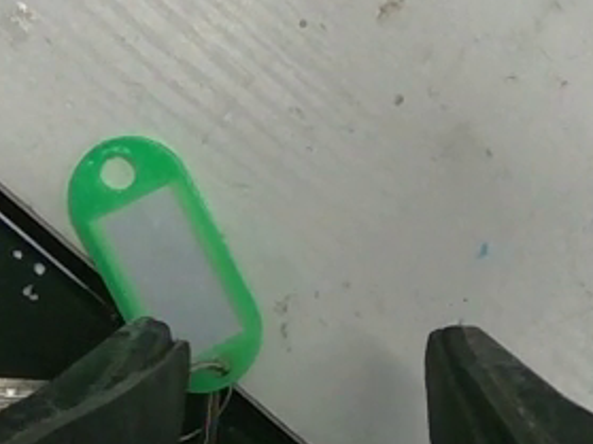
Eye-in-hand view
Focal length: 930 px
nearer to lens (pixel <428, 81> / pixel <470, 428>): Pixel <470, 428>
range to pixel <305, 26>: 17.4 centimeters
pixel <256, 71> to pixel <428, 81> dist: 3.4 centimeters
